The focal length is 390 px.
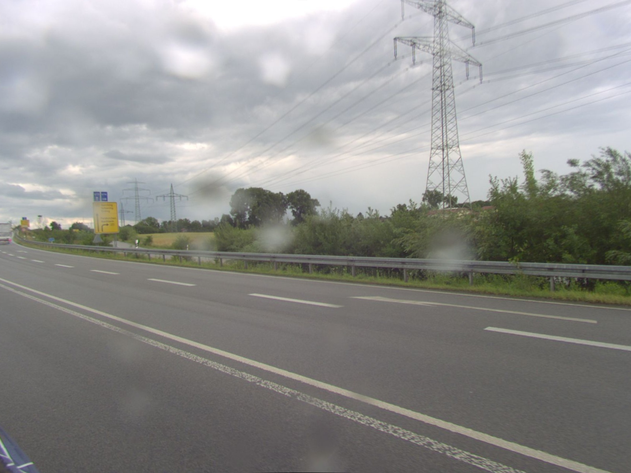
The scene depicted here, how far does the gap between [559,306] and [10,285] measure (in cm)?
1587

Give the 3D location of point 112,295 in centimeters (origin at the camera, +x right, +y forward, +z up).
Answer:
(-540, 1031, -154)

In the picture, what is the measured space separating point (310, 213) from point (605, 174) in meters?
13.4

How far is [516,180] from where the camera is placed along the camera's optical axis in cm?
1725

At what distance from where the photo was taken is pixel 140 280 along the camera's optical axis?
47.7ft

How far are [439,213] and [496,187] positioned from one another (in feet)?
13.6

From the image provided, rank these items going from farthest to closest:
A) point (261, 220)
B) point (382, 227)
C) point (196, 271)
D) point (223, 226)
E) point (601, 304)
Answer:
point (223, 226) > point (261, 220) > point (382, 227) > point (196, 271) > point (601, 304)

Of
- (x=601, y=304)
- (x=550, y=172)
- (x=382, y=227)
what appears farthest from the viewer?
(x=382, y=227)

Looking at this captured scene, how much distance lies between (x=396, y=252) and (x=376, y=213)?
3.61m

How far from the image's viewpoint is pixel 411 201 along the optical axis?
19.4 meters

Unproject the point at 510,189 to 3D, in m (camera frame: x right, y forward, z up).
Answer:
(8.45, 17.29, 2.00)

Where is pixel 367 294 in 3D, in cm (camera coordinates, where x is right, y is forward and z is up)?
(138, 1046, -148)

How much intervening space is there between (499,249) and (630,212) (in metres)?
4.30

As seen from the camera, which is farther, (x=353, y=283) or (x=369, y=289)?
(x=353, y=283)

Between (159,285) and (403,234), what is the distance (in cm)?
1015

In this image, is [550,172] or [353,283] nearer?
[353,283]

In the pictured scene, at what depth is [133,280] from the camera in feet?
47.1

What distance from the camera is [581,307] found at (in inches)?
322

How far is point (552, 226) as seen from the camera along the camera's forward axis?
14.1 meters

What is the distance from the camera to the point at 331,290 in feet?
36.1

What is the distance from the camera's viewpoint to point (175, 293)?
10794 millimetres

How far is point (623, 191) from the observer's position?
13643mm

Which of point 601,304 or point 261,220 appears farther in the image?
point 261,220
